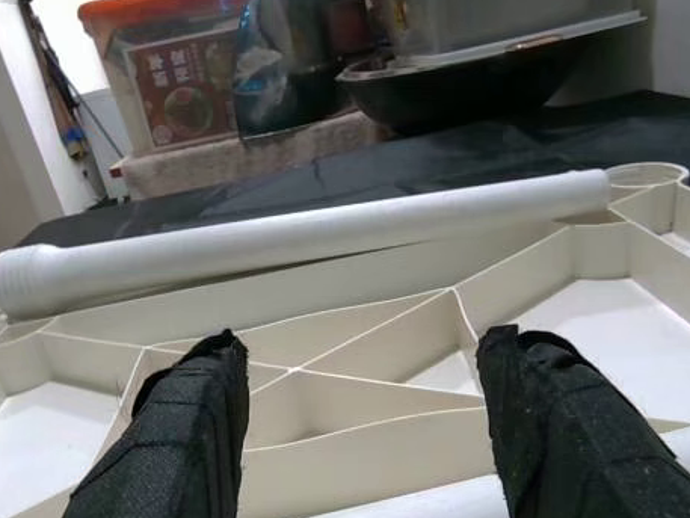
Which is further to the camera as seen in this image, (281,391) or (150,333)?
(150,333)

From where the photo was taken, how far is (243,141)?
113.1cm

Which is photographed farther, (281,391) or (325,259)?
(325,259)

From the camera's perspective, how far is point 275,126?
1139mm

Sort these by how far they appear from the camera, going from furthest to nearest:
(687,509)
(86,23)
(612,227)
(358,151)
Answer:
(86,23) → (358,151) → (612,227) → (687,509)

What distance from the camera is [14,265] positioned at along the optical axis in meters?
0.385

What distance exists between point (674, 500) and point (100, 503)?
2.33 inches

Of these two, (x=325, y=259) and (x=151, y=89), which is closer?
(x=325, y=259)

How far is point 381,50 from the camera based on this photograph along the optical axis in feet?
3.681

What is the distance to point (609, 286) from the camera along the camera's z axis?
13.69 inches

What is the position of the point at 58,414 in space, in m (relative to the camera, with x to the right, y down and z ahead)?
(-0.160, 0.087, 0.327)

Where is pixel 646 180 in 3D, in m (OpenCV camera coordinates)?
(0.197, -0.051, 0.413)

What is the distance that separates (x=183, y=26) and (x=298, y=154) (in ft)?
0.989

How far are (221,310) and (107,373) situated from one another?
0.077m

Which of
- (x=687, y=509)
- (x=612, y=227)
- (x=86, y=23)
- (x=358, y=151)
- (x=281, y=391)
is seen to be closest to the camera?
(x=687, y=509)

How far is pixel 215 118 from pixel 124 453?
1.145 m

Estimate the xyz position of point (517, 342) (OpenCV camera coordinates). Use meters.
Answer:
(0.026, 0.013, 0.095)

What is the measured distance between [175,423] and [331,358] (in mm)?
200

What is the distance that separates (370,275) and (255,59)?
2.771 feet

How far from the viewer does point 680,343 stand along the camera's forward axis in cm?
28.4

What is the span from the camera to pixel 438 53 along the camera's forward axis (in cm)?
79.3

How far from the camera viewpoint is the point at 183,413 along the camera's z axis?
7.4 cm

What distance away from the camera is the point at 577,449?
0.070m
